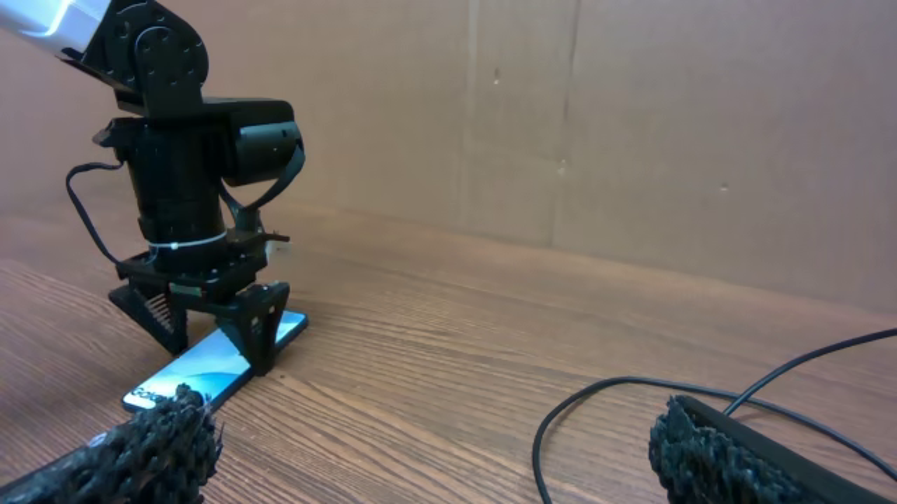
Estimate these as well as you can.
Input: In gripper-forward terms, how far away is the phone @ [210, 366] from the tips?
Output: 0.243 m
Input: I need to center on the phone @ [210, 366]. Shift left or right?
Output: left
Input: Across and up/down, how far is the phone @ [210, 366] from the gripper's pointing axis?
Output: left 0.205 m, then down 0.184 m
